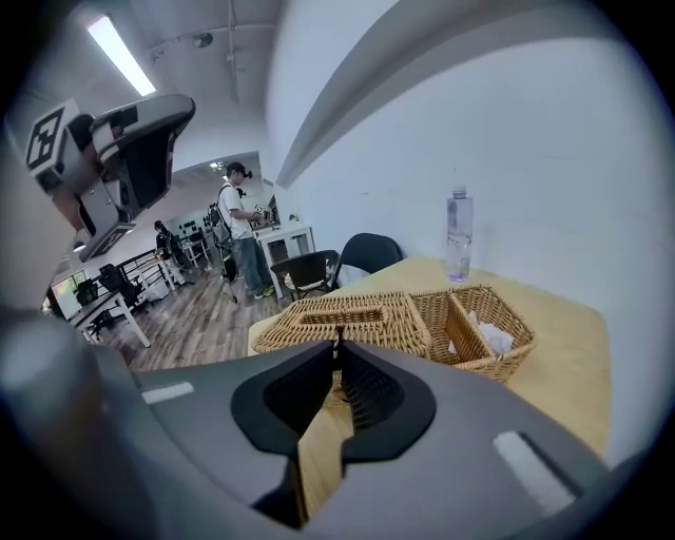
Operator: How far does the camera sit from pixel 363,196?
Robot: Looks like 30.4 inches.
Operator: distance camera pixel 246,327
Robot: Approximately 53.8 inches.
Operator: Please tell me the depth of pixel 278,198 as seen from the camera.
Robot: Depth: 101.6 inches.
